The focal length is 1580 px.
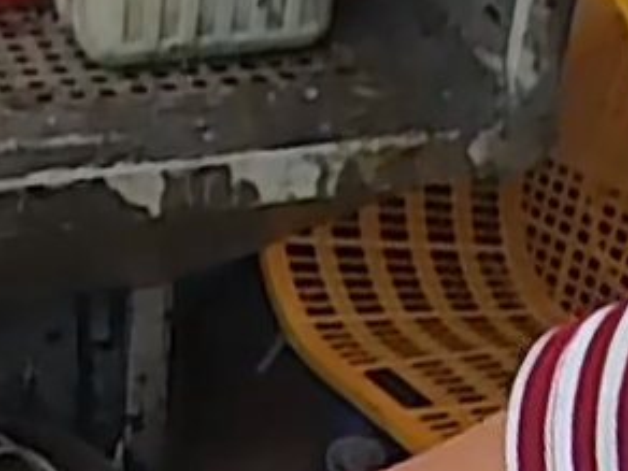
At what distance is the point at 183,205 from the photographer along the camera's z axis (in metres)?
1.057

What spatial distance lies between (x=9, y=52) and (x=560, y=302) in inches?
27.39

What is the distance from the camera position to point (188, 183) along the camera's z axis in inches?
40.54

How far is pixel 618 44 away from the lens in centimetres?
161.2

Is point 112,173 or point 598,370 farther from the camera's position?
point 112,173

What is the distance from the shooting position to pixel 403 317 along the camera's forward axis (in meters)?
1.632

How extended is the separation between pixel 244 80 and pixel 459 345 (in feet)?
1.850

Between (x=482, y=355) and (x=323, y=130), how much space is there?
0.569m

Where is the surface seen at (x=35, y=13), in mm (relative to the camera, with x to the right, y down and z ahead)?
(-224, -178, 1254)

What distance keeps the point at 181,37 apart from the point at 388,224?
517 millimetres

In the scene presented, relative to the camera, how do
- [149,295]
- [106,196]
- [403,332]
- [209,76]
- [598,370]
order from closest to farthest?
1. [598,370]
2. [106,196]
3. [209,76]
4. [149,295]
5. [403,332]

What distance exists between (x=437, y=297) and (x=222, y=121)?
1.983 feet

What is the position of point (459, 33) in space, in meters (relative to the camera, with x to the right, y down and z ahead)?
(0.106, -0.148, 1.159)

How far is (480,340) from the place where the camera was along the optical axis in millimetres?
1634

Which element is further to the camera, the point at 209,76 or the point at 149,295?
the point at 149,295

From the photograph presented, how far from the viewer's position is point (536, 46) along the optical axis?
1070 millimetres

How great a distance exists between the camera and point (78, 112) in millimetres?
1053

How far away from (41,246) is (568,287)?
76.2 cm

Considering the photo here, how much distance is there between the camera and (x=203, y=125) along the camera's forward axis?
1089 mm

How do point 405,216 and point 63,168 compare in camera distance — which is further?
point 405,216

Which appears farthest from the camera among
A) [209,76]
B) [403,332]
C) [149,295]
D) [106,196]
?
[403,332]

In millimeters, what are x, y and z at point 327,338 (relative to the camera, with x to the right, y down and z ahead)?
(13, 101, 1557)

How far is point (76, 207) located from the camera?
99.1cm
